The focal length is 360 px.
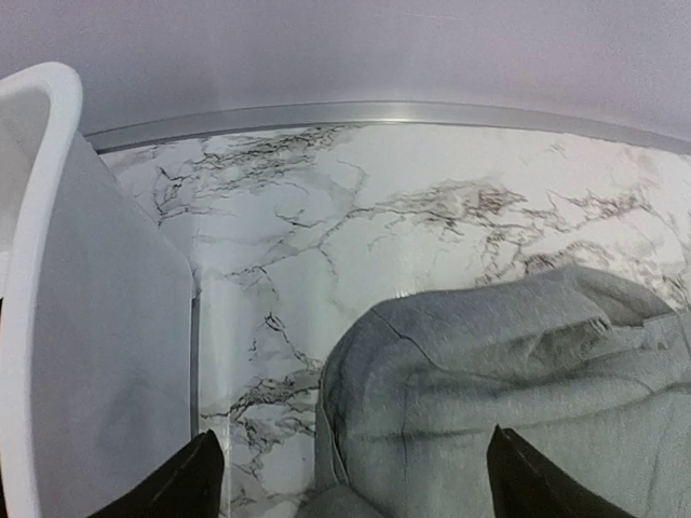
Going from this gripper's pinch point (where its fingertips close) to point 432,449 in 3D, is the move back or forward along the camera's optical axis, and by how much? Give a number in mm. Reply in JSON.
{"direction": "forward", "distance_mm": 77}

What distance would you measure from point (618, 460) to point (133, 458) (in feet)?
0.971

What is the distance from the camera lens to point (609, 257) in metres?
0.241

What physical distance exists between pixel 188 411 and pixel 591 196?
0.336 m

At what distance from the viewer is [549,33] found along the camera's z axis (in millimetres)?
201

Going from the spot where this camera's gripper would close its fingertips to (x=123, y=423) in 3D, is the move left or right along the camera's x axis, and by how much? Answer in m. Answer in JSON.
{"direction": "left", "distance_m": 0.096}

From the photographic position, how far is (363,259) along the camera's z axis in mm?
241

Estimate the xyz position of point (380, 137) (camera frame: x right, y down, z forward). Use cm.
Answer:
(2.2, -9.9, 26.7)

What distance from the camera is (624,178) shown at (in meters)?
0.261

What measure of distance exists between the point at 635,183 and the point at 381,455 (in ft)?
1.028

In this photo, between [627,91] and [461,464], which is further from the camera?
[627,91]

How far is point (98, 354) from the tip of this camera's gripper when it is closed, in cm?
9.8

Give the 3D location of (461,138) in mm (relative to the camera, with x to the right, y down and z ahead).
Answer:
(86, -101, 268)

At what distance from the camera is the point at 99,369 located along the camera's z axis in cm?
10.8

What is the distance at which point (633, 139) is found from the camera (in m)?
0.274

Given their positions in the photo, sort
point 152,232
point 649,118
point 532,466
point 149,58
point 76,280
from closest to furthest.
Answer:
point 532,466 → point 76,280 → point 152,232 → point 149,58 → point 649,118

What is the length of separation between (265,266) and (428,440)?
15.0cm

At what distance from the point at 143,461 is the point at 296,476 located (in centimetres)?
10.3

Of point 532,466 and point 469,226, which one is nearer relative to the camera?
point 532,466

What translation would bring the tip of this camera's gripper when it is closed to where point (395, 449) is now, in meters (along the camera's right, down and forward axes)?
(0.021, 0.042, 0.078)

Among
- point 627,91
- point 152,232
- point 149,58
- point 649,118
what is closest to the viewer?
point 152,232

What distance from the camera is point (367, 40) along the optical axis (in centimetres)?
22.3

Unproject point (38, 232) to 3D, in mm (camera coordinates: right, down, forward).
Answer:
(-79, -8, 68)

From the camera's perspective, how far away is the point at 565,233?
0.246 meters

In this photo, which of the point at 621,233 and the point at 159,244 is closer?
the point at 159,244

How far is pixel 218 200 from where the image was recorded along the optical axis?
0.254 meters

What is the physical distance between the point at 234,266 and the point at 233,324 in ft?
0.131
